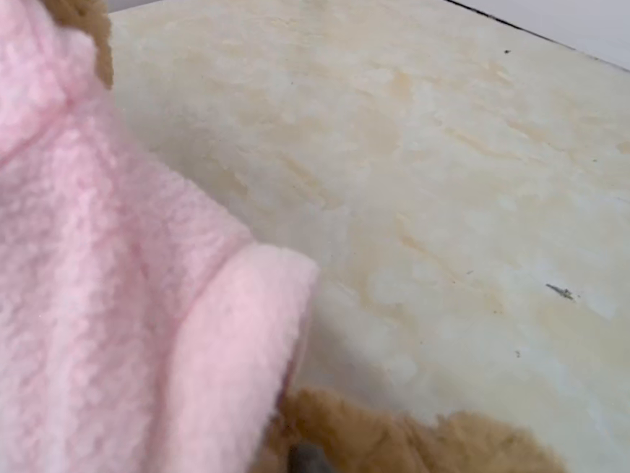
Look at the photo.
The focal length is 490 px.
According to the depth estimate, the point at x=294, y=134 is 0.428 m from the camera.
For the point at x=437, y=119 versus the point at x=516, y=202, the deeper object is the point at x=437, y=119.
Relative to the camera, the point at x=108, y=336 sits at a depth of 0.062 m.
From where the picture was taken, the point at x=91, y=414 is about 0.060 m away.
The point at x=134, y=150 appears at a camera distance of 0.071 m.
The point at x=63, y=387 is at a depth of 0.060 m.
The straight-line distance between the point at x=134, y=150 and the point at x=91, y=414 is 0.036 m.
